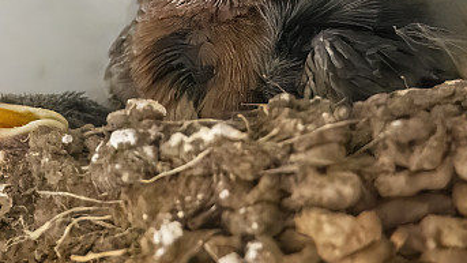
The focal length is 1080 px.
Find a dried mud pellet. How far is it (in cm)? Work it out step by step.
Location: (338, 232)
Edges: (296, 228), (381, 235)
Apparent size = √((381 - 296)² + (235 - 228)²) = 85 px
Actual size ≈ 1.0 cm
Depth = focal length × actual size / apparent size = 1080 × 1.0 / 85 = 12.7 cm
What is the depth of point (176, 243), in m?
0.133
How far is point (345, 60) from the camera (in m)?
0.165
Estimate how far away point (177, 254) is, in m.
0.133
